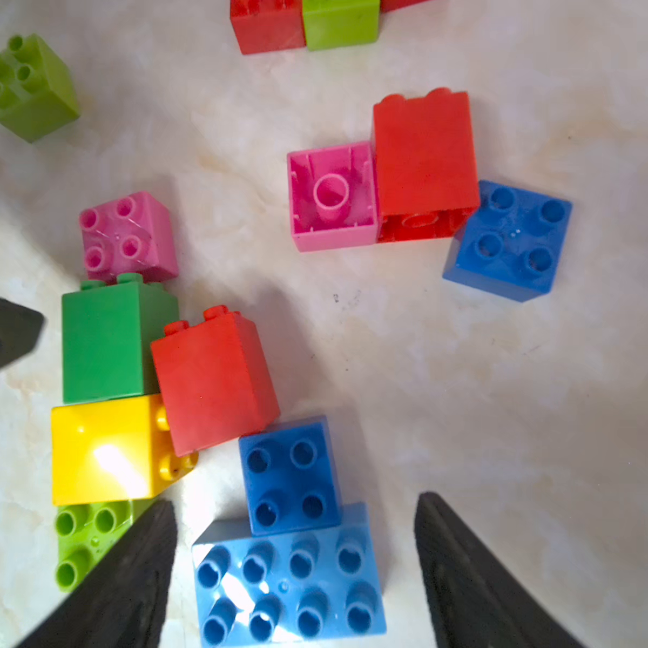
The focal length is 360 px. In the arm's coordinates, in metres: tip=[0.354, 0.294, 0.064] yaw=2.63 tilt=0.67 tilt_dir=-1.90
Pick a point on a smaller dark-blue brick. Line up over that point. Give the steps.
Smaller dark-blue brick: pixel (290, 477)
Going straight down, the gripper lands at: (311, 485)
Error right in the image ≈ -0.007 m
Error up in the image ≈ 0.003 m
Image right, in the arm's axes = (cos(yaw), sin(yaw)) = (cos(2.63), sin(2.63)) = (-0.872, 0.490)
Image up, in the arm's axes = (-sin(yaw), cos(yaw)) = (-0.490, -0.872)
Move = error right · image right + error up · image up = -0.007 · (-0.872, 0.490) + 0.003 · (-0.490, -0.872) = (0.005, -0.006) m
Goal = tip + move = (0.354, 0.294) + (0.005, -0.006) = (0.359, 0.288) m
Distance to move = √(0.005² + (-0.006)²) = 0.008 m
Lined up before the move (within 0.02 m)? 0.008 < 0.02, so yes
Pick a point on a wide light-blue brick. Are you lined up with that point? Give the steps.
Wide light-blue brick: pixel (290, 582)
Going straight down, the gripper lands at: (311, 485)
Error right in the image ≈ -0.008 m
Error up in the image ≈ -0.031 m
Image right, in the arm's axes = (cos(yaw), sin(yaw)) = (cos(2.63), sin(2.63)) = (-0.872, 0.490)
Image up, in the arm's axes = (-sin(yaw), cos(yaw)) = (-0.490, -0.872)
Move = error right · image right + error up · image up = -0.008 · (-0.872, 0.490) + (-0.031) · (-0.490, -0.872) = (0.022, 0.023) m
Goal = tip + move = (0.354, 0.294) + (0.022, 0.023) = (0.376, 0.317) m
Distance to move = √(0.022² + 0.023²) = 0.032 m
Lined up (within 0.02 m)? 0.032 ≥ 0.02, so no
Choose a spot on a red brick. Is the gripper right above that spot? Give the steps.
Red brick: pixel (213, 381)
Going straight down, the gripper lands at: (311, 485)
Error right in the image ≈ -0.033 m
Error up in the image ≈ 0.034 m
Image right, in the arm's axes = (cos(yaw), sin(yaw)) = (cos(2.63), sin(2.63)) = (-0.872, 0.490)
Image up, in the arm's axes = (-sin(yaw), cos(yaw)) = (-0.490, -0.872)
Move = error right · image right + error up · image up = -0.033 · (-0.872, 0.490) + 0.034 · (-0.490, -0.872) = (0.012, -0.046) m
Goal = tip + move = (0.354, 0.294) + (0.012, -0.046) = (0.366, 0.248) m
Distance to move = √(0.012² + (-0.046)²) = 0.048 m
Lined up (within 0.02 m)? 0.048 ≥ 0.02, so no
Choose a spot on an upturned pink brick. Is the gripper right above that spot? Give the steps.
Upturned pink brick: pixel (332, 196)
Going straight down, the gripper lands at: (311, 485)
Error right in the image ≈ 0.009 m
Error up in the image ≈ 0.102 m
Image right, in the arm's axes = (cos(yaw), sin(yaw)) = (cos(2.63), sin(2.63)) = (-0.872, 0.490)
Image up, in the arm's axes = (-sin(yaw), cos(yaw)) = (-0.490, -0.872)
Move = error right · image right + error up · image up = 0.009 · (-0.872, 0.490) + 0.102 · (-0.490, -0.872) = (-0.058, -0.085) m
Goal = tip + move = (0.354, 0.294) + (-0.058, -0.085) = (0.296, 0.209) m
Distance to move = √((-0.058)² + (-0.085)²) = 0.103 m
Lined up (within 0.02 m)? 0.103 ≥ 0.02, so no
